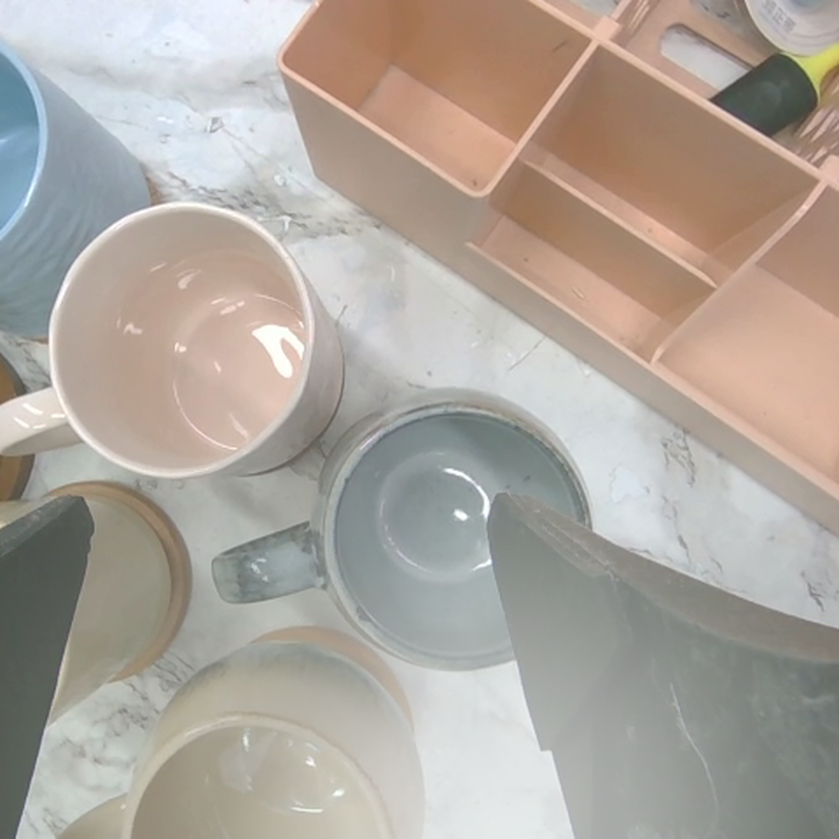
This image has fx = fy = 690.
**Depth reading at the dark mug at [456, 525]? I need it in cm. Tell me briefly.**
Roughly 28.5 centimeters from the viewpoint.

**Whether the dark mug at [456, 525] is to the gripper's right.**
Yes

